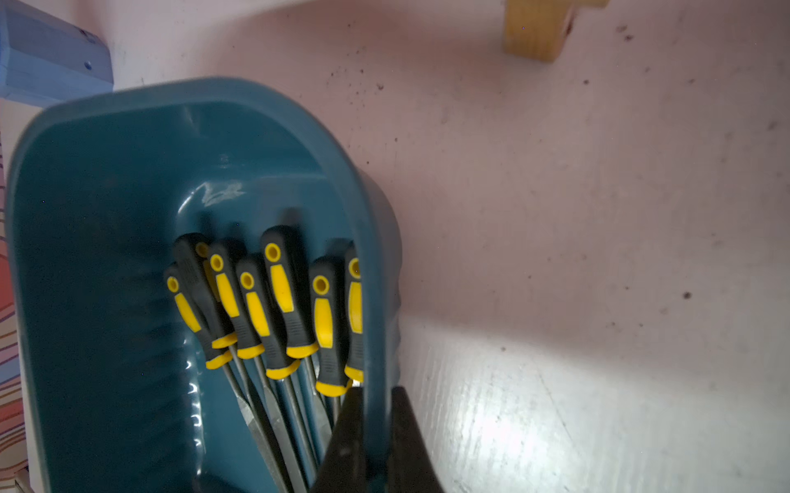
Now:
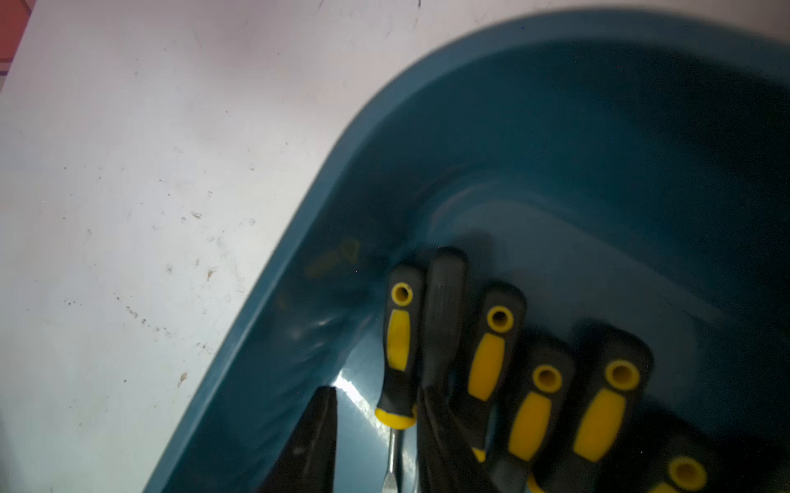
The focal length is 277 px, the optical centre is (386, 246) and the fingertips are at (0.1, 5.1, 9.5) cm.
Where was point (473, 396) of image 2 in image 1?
[233, 317]
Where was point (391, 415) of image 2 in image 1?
[214, 359]
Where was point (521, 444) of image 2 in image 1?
[261, 327]
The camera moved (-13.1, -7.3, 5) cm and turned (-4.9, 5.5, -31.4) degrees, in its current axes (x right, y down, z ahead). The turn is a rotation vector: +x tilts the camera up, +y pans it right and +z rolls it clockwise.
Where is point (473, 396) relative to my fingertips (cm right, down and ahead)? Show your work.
Match in image 1: (233, 317)
Lens distortion: small
Corrected for the turn = (233, 317) rotated by (4.9, -5.5, 31.4) degrees = (189, 195)
Parallax in x = 189 - 473 = -284 px
Pixels from centre = 189 - 386 = -197 px
Depth = (focal length * move right - pixels from centre * move ahead) / parallax = (277 * (-13.1) - (-197) * 5) / (-284) = (-3628.7 - (-985)) / (-284) = -2643.7 / (-284) = 9.3 cm
Right of the camera: about 2.9 cm
Down from the camera: about 4.7 cm
Offset = (right, down, depth) - fingertips = (2.9, 4.7, 9.3) - (0.1, 5.1, 9.5) = (2.8, -0.4, -0.2) cm
Between the fingers? maybe
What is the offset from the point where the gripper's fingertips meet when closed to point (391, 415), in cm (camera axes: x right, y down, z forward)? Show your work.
Match in image 1: (214, 359)
Lens distortion: small
Corrected for the turn = (214, 359) rotated by (4.9, -5.5, 31.4) degrees = (149, 223)
Parallax in x = 149 - 391 = -242 px
Pixels from centre = 149 - 386 = -237 px
Depth = (focal length * move right - pixels from centre * move ahead) / parallax = (277 * (-13.1) - (-237) * 5) / (-242) = (-3628.7 - (-1185)) / (-242) = -2443.7 / (-242) = 10.1 cm
Right of the camera: about 0.2 cm
Down from the camera: about 5.8 cm
Offset = (right, down, depth) - fingertips = (0.2, 5.8, 10.1) - (0.1, 5.1, 9.5) = (0.1, 0.7, 0.6) cm
Between the fingers? yes
